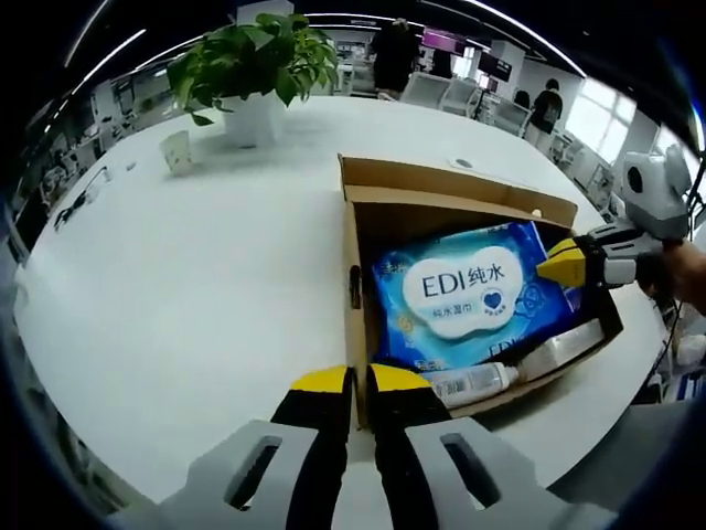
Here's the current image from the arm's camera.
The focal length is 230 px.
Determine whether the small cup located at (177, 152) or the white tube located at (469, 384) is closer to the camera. The white tube
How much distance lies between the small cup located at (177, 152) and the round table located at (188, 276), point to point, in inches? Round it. 12 inches
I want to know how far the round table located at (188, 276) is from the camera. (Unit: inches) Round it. 9 inches
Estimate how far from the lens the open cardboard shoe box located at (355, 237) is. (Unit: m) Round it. 0.15 meters
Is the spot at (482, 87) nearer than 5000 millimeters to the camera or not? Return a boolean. True
